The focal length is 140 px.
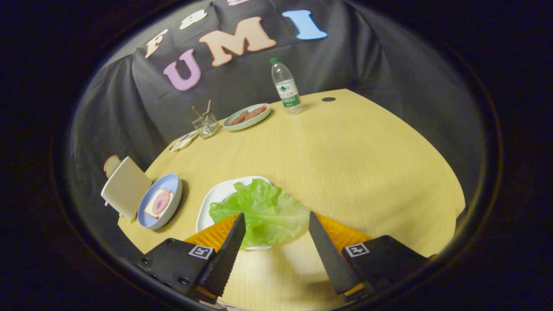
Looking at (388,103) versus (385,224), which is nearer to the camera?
(385,224)

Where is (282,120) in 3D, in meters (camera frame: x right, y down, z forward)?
(0.007, -0.155, 0.457)

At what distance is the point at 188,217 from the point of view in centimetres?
23.5

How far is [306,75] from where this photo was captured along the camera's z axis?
0.623 metres

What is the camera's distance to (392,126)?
10.64 inches

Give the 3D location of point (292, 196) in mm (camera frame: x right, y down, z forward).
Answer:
(19, 64, 216)

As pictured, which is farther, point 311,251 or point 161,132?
point 161,132

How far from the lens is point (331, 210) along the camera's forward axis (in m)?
0.176

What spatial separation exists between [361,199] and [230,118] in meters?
0.624

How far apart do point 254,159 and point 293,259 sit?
0.835 feet

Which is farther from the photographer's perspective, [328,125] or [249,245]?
[328,125]

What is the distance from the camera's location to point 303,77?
2.077ft

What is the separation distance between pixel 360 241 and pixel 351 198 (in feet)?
0.361

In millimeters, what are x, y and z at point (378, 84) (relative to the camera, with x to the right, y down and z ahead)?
(600, -536, 583)

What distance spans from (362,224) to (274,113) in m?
0.515

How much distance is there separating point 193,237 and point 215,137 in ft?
1.766

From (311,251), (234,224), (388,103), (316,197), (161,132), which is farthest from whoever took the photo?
(161,132)

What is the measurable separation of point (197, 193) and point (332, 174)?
0.999 ft

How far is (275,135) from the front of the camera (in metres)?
0.387

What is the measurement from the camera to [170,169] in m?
0.461

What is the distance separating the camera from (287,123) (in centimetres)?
42.7

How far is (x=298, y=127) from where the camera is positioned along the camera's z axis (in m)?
0.389

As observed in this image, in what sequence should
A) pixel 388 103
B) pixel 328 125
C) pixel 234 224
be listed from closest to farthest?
pixel 234 224
pixel 328 125
pixel 388 103
